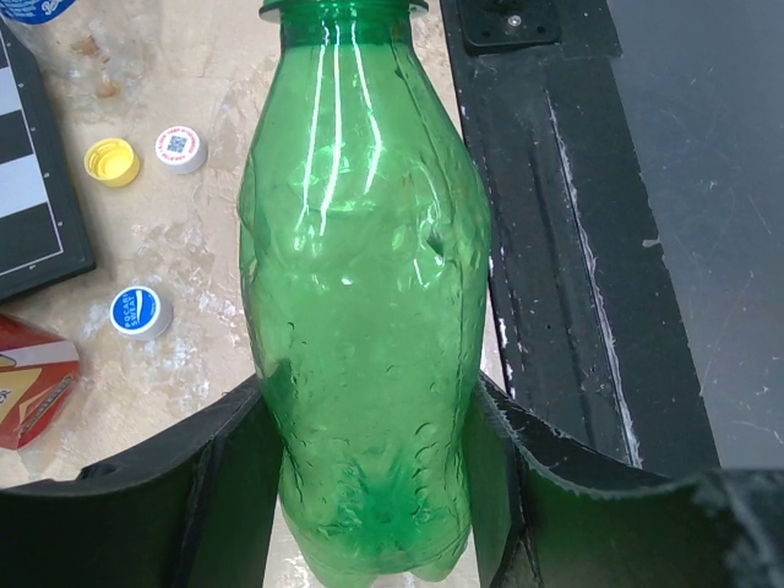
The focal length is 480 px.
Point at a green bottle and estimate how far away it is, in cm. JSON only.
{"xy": [365, 214], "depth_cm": 8.5}
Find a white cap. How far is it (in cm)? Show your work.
Location: (180, 147)
Edges: (164, 132), (198, 167)
Apparent span = √((198 - 164)² + (167 - 132)²) = 49 px
Actual span ≈ 3.1 cm
Depth = focal length × actual span / apparent span = 480 × 3.1 / 49 = 30.4 cm
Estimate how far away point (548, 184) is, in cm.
31.4
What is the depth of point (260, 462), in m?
0.110
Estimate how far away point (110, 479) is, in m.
0.068
